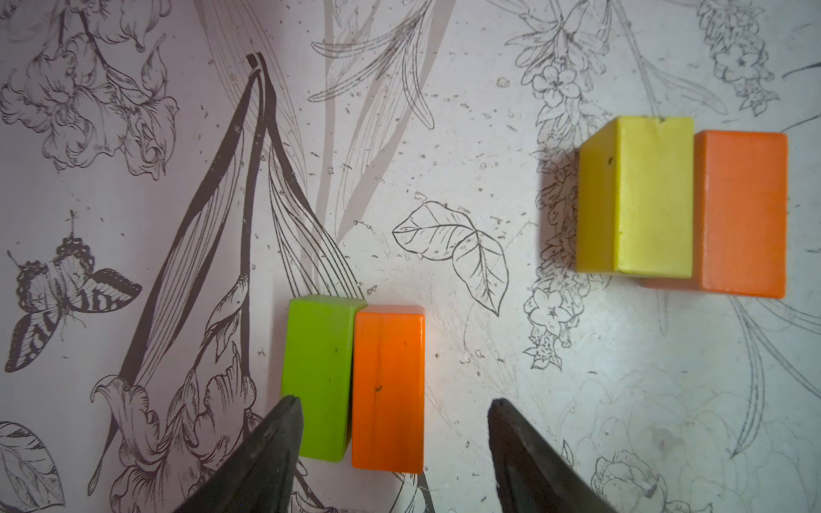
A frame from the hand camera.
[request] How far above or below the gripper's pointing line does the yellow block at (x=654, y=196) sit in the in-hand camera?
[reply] Up: 0.055 m.
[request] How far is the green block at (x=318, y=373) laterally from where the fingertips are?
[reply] Left: 0.034 m.
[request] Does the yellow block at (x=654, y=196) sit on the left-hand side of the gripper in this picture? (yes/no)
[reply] No.
